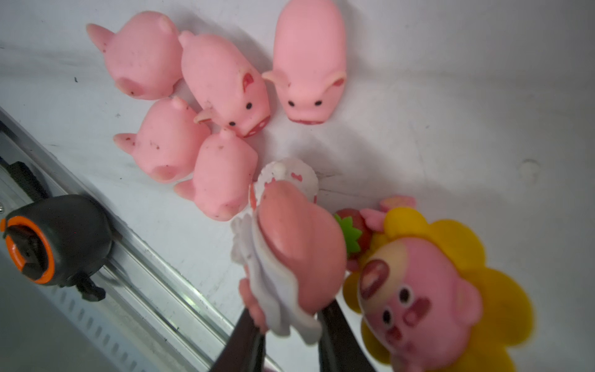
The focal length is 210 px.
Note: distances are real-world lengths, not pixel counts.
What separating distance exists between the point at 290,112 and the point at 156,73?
71 mm

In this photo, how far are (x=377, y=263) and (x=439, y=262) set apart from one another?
0.79 inches

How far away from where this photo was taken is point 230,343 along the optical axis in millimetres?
65

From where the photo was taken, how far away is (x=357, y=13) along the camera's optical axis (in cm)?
9.5

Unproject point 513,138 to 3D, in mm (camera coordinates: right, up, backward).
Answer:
(97, 16, -90)

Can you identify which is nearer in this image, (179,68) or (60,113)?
(179,68)

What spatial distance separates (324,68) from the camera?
0.084 meters

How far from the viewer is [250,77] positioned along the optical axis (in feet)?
0.301

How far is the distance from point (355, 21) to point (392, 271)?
101 millimetres

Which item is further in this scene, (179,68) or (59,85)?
(59,85)

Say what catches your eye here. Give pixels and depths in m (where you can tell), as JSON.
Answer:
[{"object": "white-frilled figurine", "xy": [290, 250]}, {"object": "yellow-maned figurine", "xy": [419, 290], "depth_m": 0.069}]

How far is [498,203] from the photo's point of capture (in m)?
0.095

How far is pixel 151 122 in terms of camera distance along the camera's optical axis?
0.105m

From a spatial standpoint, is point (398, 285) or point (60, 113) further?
point (60, 113)

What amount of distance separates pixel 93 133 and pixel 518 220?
0.832ft

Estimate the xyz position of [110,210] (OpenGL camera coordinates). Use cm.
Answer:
(-13.8, -2.3, -15.9)

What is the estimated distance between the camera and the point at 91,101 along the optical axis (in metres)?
0.142

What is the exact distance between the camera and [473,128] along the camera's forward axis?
0.093 m
